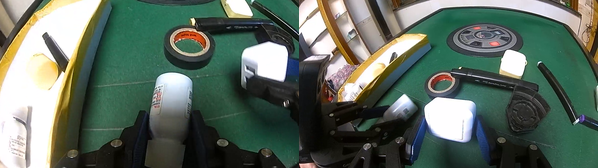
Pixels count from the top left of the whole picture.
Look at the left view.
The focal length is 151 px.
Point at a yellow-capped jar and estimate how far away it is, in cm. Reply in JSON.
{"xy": [41, 71], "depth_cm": 12.6}
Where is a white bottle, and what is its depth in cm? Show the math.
Location: (171, 103)
Opposite edges: (149, 118), (188, 124)
Apparent size = sqrt((188 - 149)^2 + (124 - 118)^2) = 39 px
True size ≈ 2.9 cm
Distance from the camera = focal length * true size / apparent size = 151 * 2.9 / 39 = 11.2 cm
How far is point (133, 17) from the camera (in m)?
0.220
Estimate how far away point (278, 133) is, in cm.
12.8
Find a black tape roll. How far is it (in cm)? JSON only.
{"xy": [189, 46], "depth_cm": 18.8}
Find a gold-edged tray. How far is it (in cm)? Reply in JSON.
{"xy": [89, 31], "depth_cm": 14.5}
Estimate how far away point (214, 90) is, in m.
0.156
